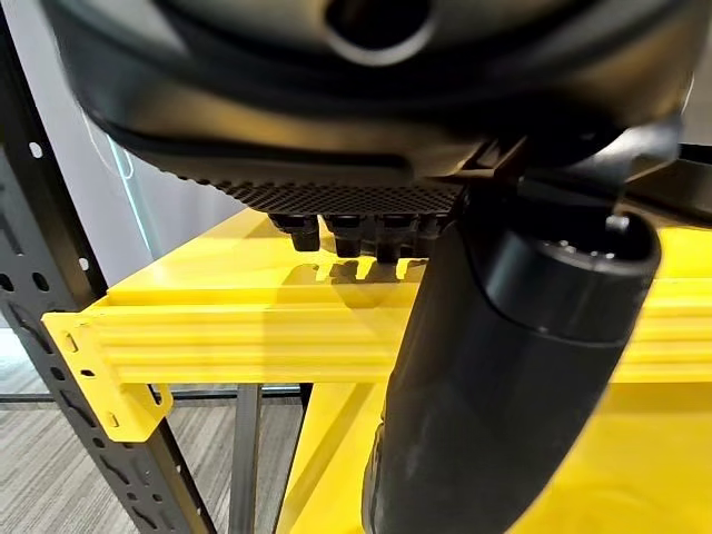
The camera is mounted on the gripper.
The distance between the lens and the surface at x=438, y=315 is 6.2 cm.
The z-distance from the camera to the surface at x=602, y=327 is 4.9 cm.
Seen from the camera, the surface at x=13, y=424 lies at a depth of 87.2 cm.
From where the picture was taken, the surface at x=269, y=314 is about 18.6 cm away.
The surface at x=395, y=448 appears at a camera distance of 7.7 cm.
